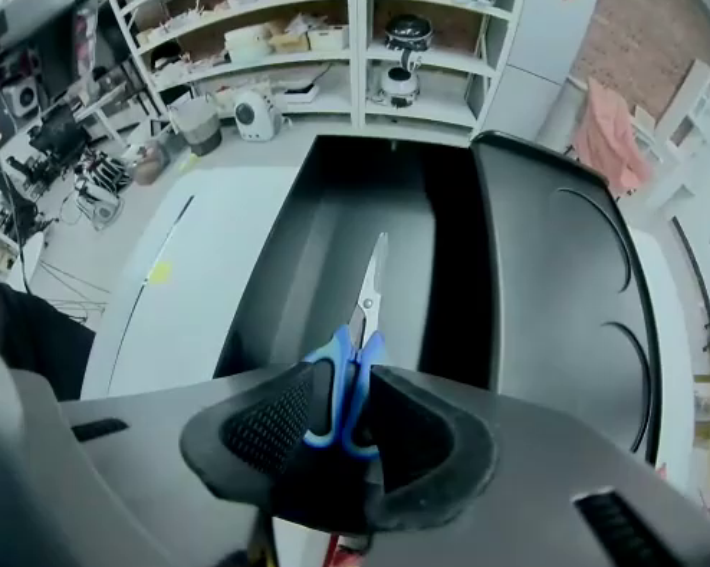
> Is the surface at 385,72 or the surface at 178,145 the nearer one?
the surface at 385,72
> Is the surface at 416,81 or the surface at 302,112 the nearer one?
the surface at 416,81
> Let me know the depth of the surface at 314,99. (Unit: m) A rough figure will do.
1.4 m
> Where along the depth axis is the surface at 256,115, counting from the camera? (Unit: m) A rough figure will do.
1.3 m
